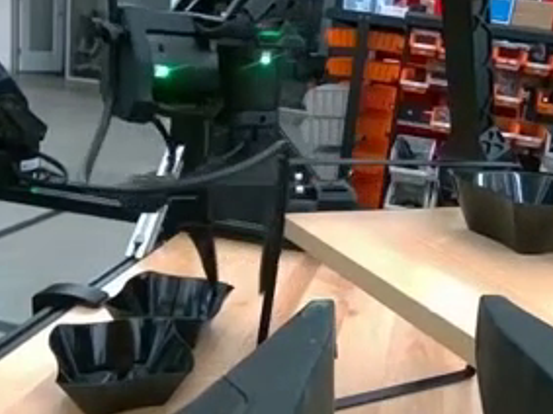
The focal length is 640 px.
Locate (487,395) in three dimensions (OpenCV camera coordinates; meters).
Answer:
(0.032, 0.029, 0.094)

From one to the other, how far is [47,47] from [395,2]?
305.3cm

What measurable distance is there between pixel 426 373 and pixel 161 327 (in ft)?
0.71

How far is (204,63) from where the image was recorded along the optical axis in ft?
1.48

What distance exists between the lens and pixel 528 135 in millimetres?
2213

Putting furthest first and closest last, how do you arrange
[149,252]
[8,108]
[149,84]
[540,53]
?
[540,53] > [8,108] > [149,252] > [149,84]

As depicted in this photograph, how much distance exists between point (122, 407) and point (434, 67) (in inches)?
81.58

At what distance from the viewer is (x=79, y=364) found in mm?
456

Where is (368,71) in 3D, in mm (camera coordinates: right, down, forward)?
(395, -577, 2679)

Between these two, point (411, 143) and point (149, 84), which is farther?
point (411, 143)

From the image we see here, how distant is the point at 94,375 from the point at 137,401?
0.05m

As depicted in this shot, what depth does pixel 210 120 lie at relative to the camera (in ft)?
1.61

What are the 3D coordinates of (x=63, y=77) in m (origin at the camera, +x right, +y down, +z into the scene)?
(-1.608, -0.989, 5.010)

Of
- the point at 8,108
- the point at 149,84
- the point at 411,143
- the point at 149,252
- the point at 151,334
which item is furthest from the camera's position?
the point at 411,143

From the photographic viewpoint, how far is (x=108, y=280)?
63.9cm

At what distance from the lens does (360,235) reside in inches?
15.04

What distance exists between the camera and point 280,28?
18.38 inches

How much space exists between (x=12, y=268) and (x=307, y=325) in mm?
2968

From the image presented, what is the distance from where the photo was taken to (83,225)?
3.39 metres

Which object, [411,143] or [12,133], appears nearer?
[12,133]

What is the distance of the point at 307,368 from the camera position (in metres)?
0.08

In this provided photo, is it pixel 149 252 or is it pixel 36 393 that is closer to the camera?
pixel 36 393
